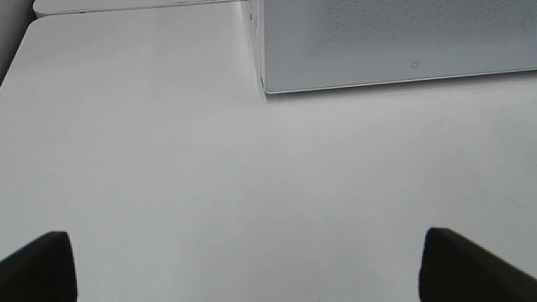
1. left or right of the jaws: the microwave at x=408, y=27
Reply in plain English.
I'm going with right.
2. Forward distance along the gripper's axis, fingertips to the microwave? No need to be exact. Reply in plain English.
About 0.37 metres.
